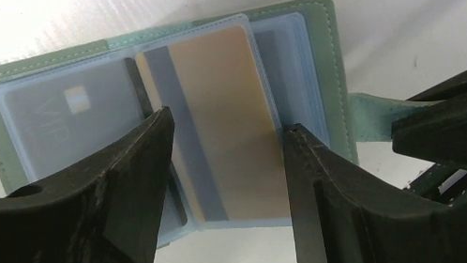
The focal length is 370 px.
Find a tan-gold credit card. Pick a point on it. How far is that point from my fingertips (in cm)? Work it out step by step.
Where the fingertips would meet: pixel (227, 132), depth ~ 14.9 cm
Tan-gold credit card: pixel (227, 157), depth ~ 15.7 cm
Ahead = object depth - fingertip depth = 15.7 - 14.9 = 0.8 cm
Right of the fingertips ~ 0.0 cm
Down from the fingertips ~ 1.1 cm
Distance = sqrt(ahead**2 + right**2 + down**2) = sqrt(0.8**2 + 0.0**2 + 1.1**2) = 1.4 cm
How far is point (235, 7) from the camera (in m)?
0.18
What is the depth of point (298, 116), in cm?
14.8
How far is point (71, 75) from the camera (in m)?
0.16
